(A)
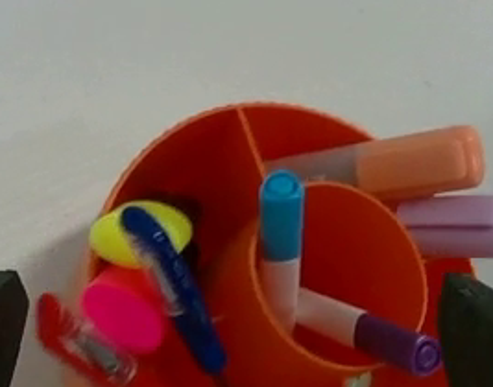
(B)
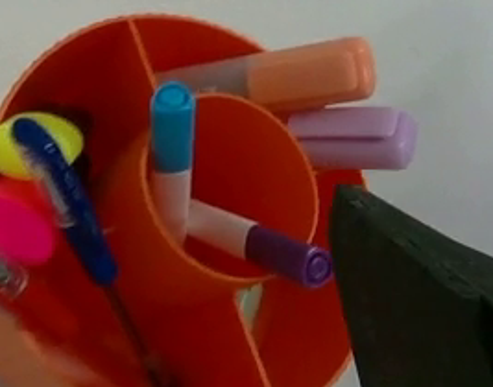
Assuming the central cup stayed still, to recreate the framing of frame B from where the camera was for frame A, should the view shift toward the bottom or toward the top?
Toward the bottom
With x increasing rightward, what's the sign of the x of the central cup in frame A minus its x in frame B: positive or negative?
Positive
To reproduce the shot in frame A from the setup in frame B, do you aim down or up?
Up
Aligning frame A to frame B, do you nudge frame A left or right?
Left
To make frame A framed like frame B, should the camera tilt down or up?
Down
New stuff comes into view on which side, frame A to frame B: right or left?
Right
